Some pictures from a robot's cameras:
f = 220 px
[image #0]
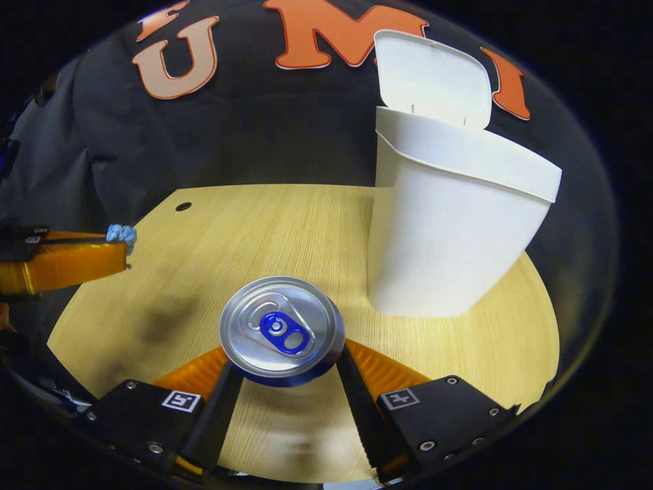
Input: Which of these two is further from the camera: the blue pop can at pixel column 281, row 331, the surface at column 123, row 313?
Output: The more distant is the surface at column 123, row 313.
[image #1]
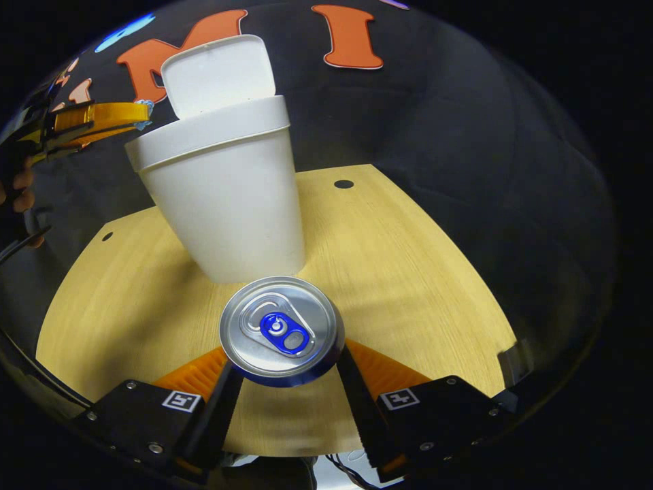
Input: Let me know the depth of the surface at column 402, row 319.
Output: Roughly 24.5 centimeters.
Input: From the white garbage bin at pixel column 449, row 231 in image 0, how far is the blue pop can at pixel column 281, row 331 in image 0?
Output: I get 16.0 centimeters.
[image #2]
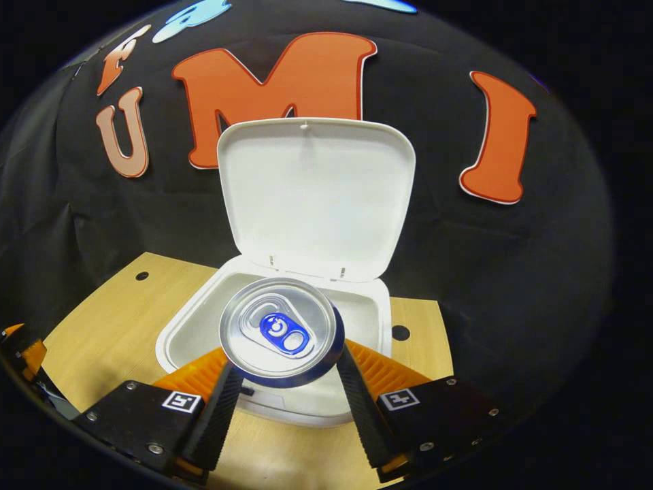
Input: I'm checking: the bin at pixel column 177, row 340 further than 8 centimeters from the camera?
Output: Yes.
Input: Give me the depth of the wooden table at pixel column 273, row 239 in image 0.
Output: 38.6 centimeters from the camera.
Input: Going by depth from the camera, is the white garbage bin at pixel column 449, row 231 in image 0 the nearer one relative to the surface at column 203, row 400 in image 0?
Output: No.
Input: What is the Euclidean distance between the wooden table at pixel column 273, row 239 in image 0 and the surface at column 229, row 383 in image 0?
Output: About 32.1 centimeters.
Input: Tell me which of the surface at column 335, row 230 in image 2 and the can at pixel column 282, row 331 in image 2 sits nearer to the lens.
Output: I'd say the can at pixel column 282, row 331 in image 2.
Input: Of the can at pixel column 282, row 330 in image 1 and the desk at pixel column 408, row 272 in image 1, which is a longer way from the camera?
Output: Looks like the desk.
